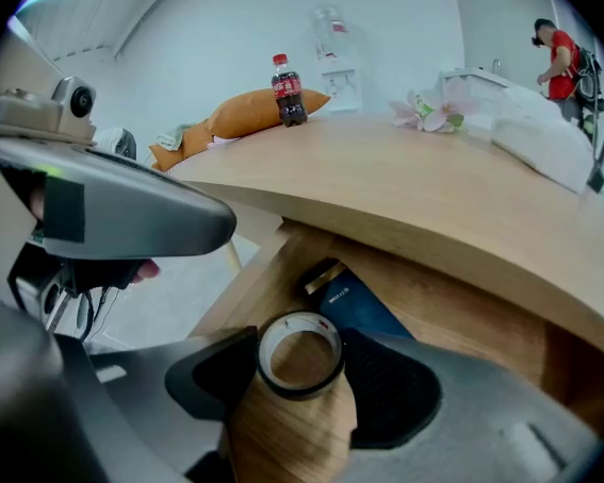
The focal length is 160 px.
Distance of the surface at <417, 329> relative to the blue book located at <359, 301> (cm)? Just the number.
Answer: 5.4
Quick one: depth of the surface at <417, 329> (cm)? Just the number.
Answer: 10.0
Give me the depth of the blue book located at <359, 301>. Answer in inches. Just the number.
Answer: 4.3
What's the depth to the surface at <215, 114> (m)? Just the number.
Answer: 0.327
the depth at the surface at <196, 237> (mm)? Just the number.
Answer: 60
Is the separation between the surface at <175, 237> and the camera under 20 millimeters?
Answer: nope
